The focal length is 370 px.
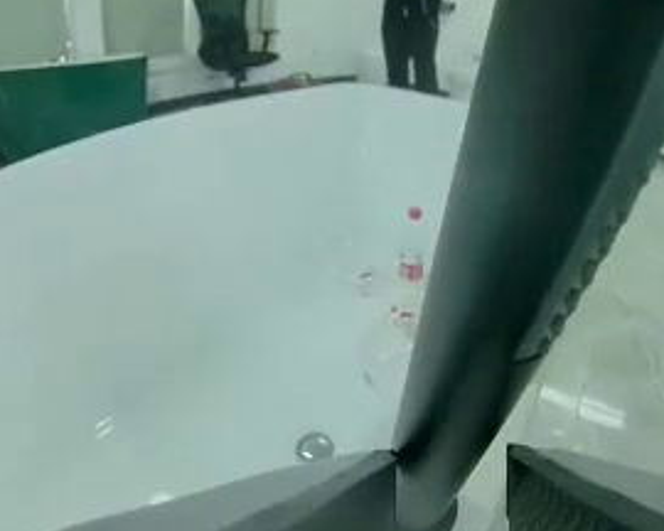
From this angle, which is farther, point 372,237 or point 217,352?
point 372,237

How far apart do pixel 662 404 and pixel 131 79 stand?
128.08 inches

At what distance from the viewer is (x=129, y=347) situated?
0.743m

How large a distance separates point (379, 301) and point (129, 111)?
2.414 metres

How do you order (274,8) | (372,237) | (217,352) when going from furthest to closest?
(274,8)
(372,237)
(217,352)

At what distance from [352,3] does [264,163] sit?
4.157 meters

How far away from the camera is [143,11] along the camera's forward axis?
8.881 ft

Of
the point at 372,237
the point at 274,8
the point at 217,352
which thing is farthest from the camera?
the point at 274,8

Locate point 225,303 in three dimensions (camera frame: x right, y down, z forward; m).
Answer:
(-0.251, 0.088, 0.891)

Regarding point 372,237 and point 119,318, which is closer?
point 119,318

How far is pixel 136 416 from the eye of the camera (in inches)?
28.40

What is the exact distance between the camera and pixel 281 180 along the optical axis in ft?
3.120

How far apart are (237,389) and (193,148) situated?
49.9 centimetres

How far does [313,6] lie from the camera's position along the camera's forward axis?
11.995 feet

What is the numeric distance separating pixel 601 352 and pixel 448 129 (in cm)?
86.5

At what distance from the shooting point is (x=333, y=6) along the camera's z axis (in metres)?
3.792

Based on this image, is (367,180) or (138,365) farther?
(367,180)

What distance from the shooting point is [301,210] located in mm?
1017

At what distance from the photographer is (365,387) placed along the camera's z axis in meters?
0.738

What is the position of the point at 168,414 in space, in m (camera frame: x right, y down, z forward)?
(-0.336, 0.291, 0.727)

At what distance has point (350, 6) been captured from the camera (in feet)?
12.842

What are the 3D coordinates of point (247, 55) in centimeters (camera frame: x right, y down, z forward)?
(-78.1, -174.8, 298.1)

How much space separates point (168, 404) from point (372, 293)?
1.771 ft
